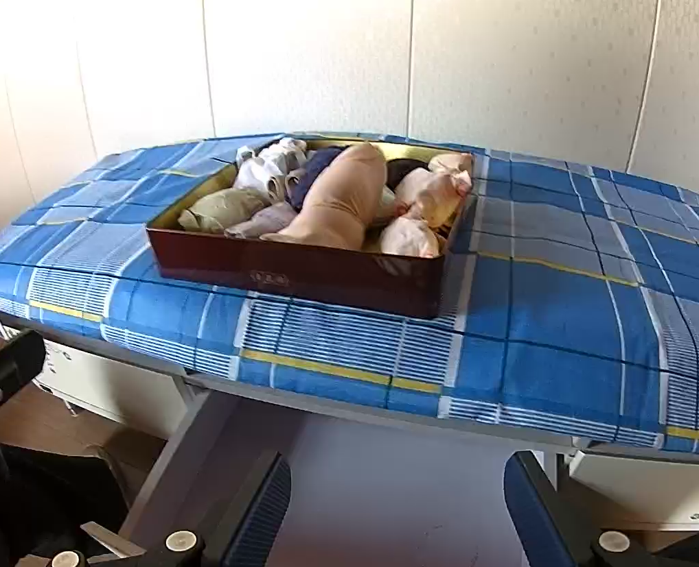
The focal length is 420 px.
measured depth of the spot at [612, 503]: 39.5 cm
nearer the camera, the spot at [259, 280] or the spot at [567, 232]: the spot at [259, 280]
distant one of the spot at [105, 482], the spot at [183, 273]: the spot at [105, 482]
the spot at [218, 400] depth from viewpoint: 53.3 cm
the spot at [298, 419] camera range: 56.3 cm
